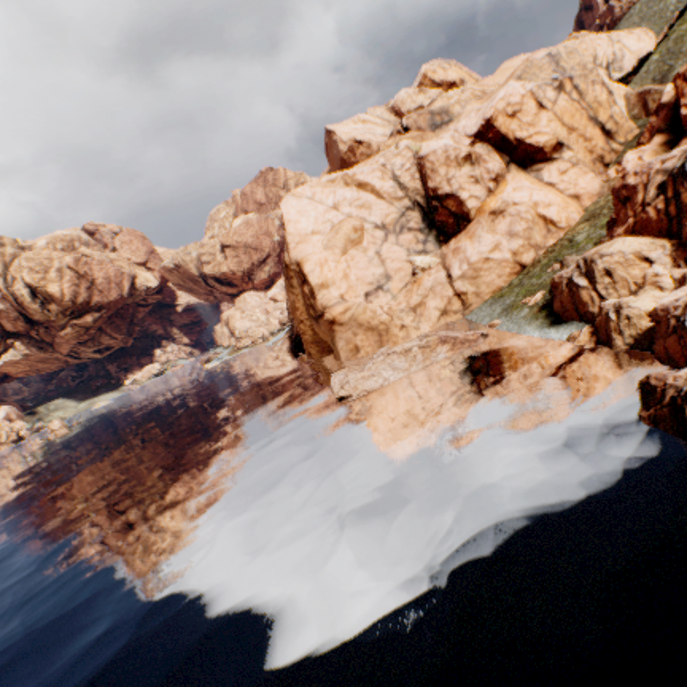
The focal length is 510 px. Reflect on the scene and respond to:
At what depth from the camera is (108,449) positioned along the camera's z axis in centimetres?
6287

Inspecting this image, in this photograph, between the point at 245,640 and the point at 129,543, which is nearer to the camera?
the point at 245,640

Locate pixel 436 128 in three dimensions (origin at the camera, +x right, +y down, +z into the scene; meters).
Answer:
(12.47, -28.06, 67.31)

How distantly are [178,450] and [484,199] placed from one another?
4139cm

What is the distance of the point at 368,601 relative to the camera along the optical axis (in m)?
15.5

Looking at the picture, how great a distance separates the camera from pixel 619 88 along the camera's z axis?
6771 centimetres

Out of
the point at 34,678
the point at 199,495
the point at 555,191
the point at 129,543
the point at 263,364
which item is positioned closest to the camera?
the point at 34,678

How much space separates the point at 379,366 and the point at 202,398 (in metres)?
38.7

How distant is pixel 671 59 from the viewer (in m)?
65.1

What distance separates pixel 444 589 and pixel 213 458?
27607 millimetres

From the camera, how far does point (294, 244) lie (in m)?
59.5

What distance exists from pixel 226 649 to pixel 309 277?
44.1 m

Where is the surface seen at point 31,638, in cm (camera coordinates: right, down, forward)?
(-1363, 1307, 2338)

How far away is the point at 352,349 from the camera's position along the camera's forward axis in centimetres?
5387

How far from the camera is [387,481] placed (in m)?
23.0

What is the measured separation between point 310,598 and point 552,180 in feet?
176

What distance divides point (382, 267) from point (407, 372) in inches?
926

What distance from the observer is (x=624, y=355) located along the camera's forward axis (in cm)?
2493

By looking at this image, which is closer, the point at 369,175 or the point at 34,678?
the point at 34,678

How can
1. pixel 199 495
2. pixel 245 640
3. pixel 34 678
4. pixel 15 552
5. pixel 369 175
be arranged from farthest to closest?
pixel 369 175, pixel 15 552, pixel 199 495, pixel 34 678, pixel 245 640

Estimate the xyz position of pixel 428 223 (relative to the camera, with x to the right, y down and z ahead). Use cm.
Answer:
(1077, -1472, 6304)

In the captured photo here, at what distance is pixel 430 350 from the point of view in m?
39.4
